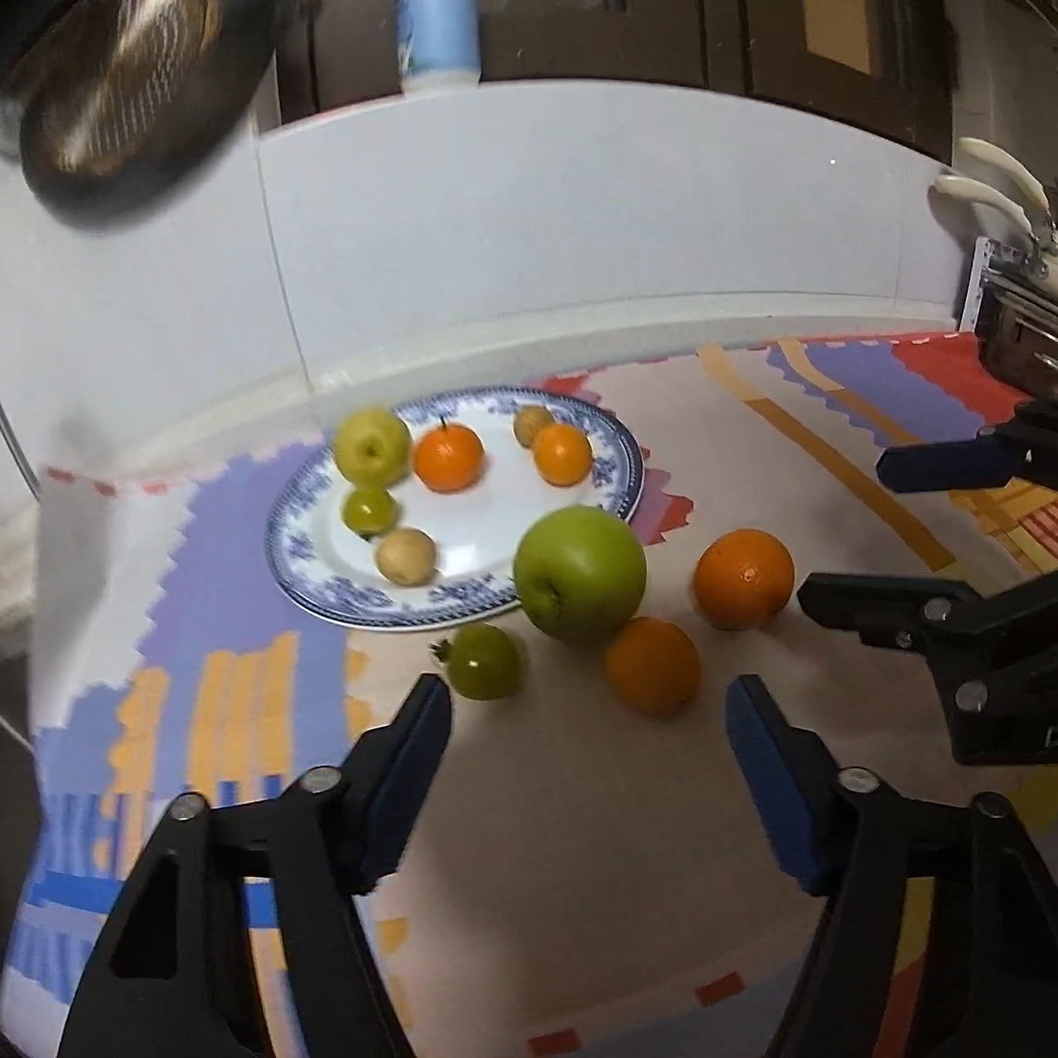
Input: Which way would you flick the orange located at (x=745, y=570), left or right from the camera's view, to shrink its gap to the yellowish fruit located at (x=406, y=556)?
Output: left
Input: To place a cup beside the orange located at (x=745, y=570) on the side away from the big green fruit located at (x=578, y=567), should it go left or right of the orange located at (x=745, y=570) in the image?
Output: right
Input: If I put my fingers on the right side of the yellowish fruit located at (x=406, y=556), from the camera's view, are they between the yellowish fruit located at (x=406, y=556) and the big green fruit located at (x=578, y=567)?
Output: yes
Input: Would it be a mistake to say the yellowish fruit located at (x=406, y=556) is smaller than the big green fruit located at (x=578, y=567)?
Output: no
